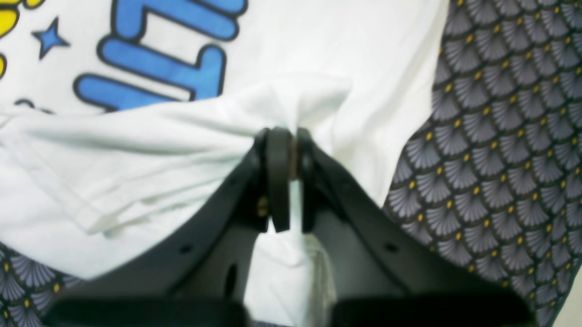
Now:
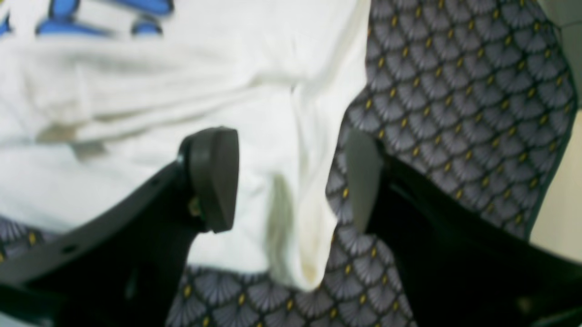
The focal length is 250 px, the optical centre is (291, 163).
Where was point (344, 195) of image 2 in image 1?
hidden
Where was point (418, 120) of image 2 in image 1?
[484, 155]
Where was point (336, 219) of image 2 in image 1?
hidden
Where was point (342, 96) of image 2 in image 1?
[402, 127]
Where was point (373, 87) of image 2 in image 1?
[436, 117]
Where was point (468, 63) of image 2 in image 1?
[544, 91]
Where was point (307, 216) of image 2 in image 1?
hidden
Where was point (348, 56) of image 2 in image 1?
[413, 82]
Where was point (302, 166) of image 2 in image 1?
hidden
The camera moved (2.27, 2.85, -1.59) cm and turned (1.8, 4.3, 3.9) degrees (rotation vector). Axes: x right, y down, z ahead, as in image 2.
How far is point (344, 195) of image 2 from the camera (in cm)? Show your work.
Match in image 1: hidden, so can't triangulate
Depth ≈ 20.2 cm
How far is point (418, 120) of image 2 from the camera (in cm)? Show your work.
Match in image 1: (484, 155)
Lens distortion: small
Without the rotation = (484, 155) rotated by (-1.8, -4.3, -3.9) degrees = (455, 151)
Disparity in x = 455 - 418 = 37 px
Pixels from centre = 455 - 291 = 164 px
Depth = (focal length × move right - pixels from centre × move ahead) / disparity = (250 × 2.27 - 164 × (-1.59)) / 37 = (567.5 - (-260.76)) / 37 = 828.26 / 37 = 22.4 cm
